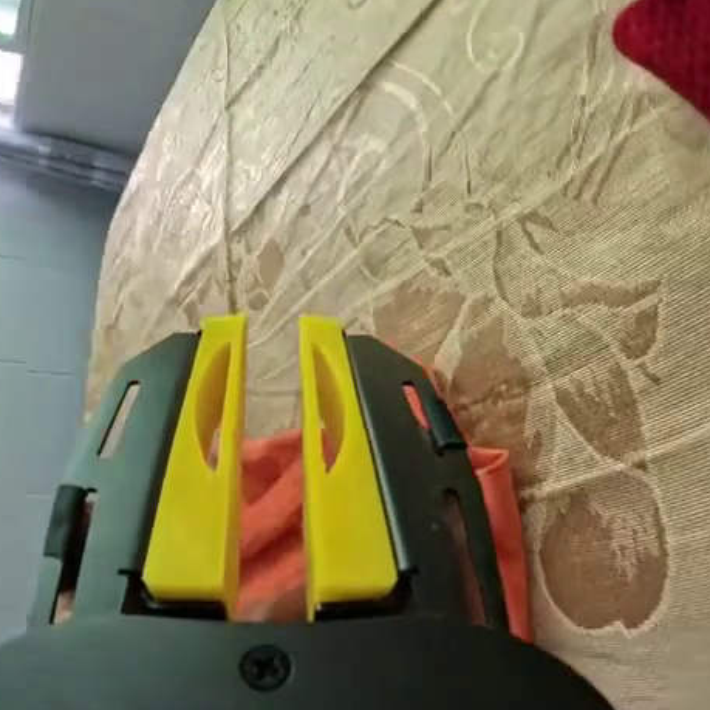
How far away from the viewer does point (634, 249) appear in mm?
220

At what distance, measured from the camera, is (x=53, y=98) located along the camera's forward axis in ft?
5.745

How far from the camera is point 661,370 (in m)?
0.205

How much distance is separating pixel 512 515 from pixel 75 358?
2.419 metres

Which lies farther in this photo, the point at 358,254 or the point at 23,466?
the point at 23,466

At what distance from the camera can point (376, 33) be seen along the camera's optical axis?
40.9cm

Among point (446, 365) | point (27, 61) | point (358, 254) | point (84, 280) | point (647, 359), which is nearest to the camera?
point (647, 359)

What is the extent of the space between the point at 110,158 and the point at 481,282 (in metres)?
2.814

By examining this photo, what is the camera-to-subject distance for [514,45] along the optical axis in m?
0.279

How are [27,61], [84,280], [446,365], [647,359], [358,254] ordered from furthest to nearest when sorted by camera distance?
1. [84,280]
2. [27,61]
3. [358,254]
4. [446,365]
5. [647,359]

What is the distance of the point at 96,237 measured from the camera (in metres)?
2.343

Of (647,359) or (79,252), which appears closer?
(647,359)

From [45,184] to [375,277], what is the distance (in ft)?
9.504

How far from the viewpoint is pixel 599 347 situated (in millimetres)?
234

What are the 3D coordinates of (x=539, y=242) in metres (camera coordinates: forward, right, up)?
(0.268, 0.123, 0.072)

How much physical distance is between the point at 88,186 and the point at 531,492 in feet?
10.154

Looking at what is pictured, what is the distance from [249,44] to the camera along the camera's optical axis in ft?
2.339

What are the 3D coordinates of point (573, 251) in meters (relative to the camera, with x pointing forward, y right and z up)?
(0.249, 0.137, 0.062)

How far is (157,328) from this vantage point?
0.848 metres

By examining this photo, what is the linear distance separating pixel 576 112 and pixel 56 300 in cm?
258.1

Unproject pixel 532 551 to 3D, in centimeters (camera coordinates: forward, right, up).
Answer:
(24.3, 11.3, -12.0)

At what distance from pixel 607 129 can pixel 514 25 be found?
0.433ft

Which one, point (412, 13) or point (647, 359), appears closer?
point (647, 359)
